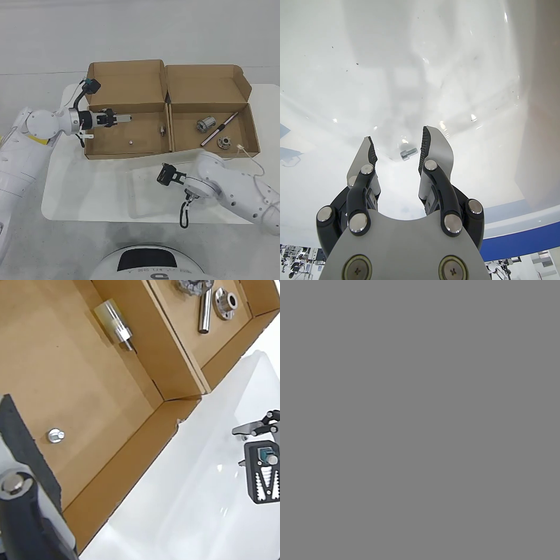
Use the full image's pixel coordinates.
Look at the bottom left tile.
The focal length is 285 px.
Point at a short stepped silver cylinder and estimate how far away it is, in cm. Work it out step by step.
Location: (114, 321)
Edges: (101, 303), (129, 350)
Apparent span = √((129 − 101)² + (350 − 303)²) = 55 px
True span ≈ 5.9 cm
Distance = focal length × true span / apparent span = 285 × 5.9 / 55 = 30.6 cm
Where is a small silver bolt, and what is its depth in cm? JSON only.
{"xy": [54, 436], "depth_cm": 25.8}
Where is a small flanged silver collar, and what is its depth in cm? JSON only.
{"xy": [225, 302], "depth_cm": 49.1}
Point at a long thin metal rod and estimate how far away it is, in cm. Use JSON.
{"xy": [204, 316], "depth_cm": 44.8}
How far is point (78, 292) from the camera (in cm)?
30.5
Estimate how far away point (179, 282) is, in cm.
41.2
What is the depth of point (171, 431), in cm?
30.4
